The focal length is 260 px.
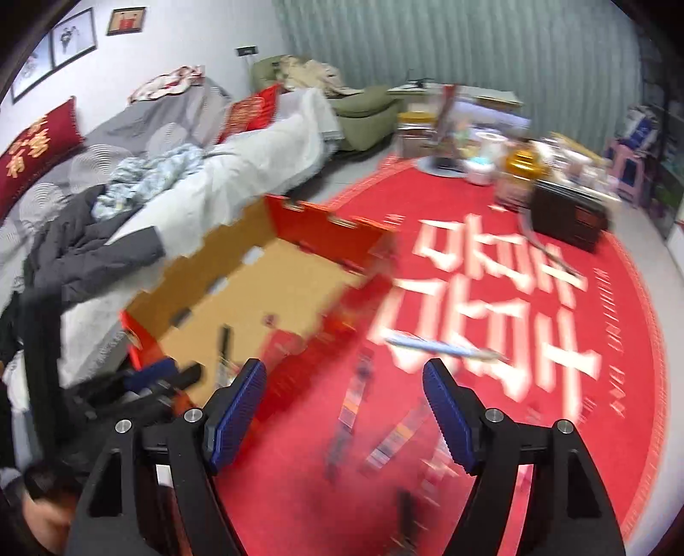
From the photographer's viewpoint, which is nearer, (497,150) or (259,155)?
(497,150)

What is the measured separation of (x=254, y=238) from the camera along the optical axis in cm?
41.3

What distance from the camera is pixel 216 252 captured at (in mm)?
368

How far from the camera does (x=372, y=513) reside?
16.6cm

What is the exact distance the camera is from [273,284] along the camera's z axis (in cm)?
37.3

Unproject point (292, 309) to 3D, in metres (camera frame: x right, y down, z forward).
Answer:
(-0.067, 0.022, 0.334)

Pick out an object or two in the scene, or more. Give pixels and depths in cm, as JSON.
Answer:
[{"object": "red mat", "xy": [492, 274], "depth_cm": 31.9}]

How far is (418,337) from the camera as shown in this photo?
0.909 ft

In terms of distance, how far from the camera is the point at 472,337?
0.872 ft

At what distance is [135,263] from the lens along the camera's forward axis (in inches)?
24.15

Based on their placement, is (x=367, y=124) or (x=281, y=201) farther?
(x=367, y=124)

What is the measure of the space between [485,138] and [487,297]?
0.390 metres

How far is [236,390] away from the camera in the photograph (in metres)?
0.089

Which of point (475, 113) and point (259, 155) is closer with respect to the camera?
point (475, 113)

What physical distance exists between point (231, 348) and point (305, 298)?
11.7 cm

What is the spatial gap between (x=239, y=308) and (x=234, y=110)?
1.536 metres

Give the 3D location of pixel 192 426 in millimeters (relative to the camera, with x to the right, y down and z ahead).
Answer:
(-50, 44, 67)

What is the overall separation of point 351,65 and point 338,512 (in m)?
2.834
